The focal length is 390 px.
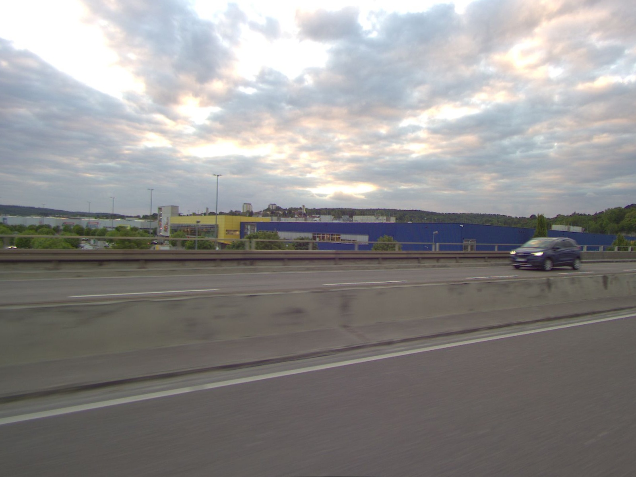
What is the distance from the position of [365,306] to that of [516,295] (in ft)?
12.9

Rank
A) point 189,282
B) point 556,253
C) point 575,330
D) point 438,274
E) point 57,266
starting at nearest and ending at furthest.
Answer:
point 575,330 → point 189,282 → point 57,266 → point 438,274 → point 556,253

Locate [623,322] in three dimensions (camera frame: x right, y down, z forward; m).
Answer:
(5.95, 1.57, 7.32)

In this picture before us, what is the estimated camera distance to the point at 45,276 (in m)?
11.6

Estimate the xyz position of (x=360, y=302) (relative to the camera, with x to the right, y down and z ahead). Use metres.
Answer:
(0.68, 0.98, 6.24)

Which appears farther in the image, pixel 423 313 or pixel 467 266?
pixel 467 266

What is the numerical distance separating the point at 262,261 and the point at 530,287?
9.81 metres

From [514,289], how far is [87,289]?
9.69 meters

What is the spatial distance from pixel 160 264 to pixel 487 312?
10690 mm

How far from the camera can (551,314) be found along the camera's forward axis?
7.67 m

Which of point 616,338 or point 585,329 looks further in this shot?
point 585,329

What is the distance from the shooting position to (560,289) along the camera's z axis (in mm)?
8932

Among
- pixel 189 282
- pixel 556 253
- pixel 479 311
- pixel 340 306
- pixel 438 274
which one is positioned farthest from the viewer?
pixel 556 253

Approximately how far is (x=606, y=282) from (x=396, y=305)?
714 cm

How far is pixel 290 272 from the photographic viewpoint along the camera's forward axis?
14946mm

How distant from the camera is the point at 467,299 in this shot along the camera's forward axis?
24.3 feet

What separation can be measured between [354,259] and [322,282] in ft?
19.2

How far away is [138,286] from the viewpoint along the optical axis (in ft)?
33.3

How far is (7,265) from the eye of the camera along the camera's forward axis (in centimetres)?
1179

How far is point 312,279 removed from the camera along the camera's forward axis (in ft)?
40.8

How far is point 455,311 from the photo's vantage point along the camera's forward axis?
285 inches

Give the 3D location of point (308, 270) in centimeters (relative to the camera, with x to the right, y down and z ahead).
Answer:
(-38, 121, 1561)

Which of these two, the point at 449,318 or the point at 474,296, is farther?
the point at 474,296
